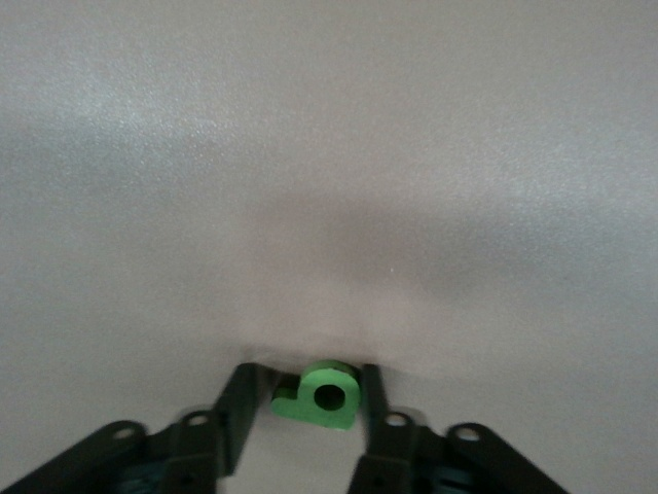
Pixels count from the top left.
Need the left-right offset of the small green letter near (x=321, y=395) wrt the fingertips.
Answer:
0.6 centimetres right
